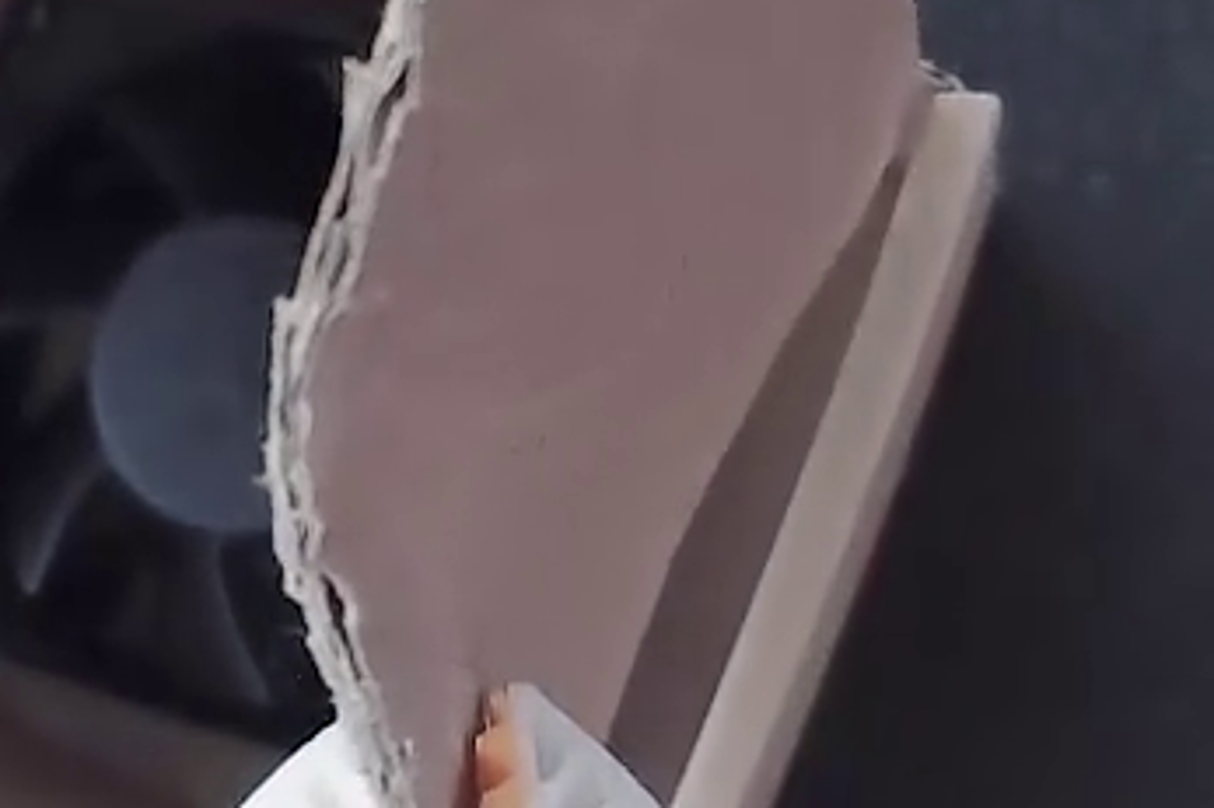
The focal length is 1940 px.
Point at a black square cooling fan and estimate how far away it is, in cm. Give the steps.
Pixel: (148, 397)
Endpoints: (98, 686), (211, 21)
Apparent span = √((211 - 98)² + (686 - 21)²) = 675 px
True span ≈ 9.2 cm
Depth = focal length × true span / apparent span = 1940 × 9.2 / 675 = 26.4 cm
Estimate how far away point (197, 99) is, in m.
0.253
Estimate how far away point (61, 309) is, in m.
0.258
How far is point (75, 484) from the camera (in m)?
0.259
